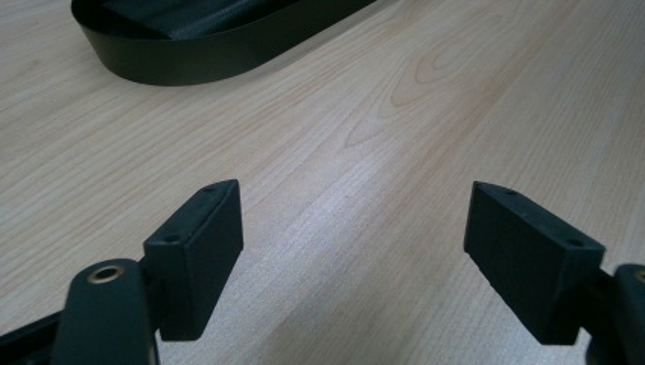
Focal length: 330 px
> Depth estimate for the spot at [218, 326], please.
As far as I can tell, the spot at [218, 326] is 121mm from the camera.
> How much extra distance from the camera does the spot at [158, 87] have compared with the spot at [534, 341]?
Taking the spot at [534, 341] as the reference, the spot at [158, 87] is farther away by 96mm.
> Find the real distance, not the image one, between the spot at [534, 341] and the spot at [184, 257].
The spot at [534, 341] and the spot at [184, 257] are 123mm apart.
